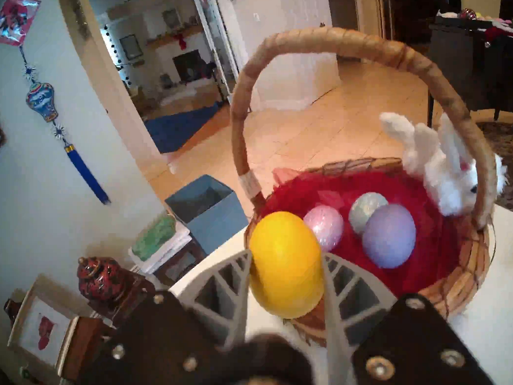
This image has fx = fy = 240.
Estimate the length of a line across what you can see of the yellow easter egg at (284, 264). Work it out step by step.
Real span ≈ 5.8 cm
Endpoints: (279, 211), (290, 319)
Span in pixels = sqrt((290 - 279)^2 + (319 - 211)^2) = 109 px
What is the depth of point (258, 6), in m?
2.504
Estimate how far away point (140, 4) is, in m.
3.152
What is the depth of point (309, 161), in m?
2.072
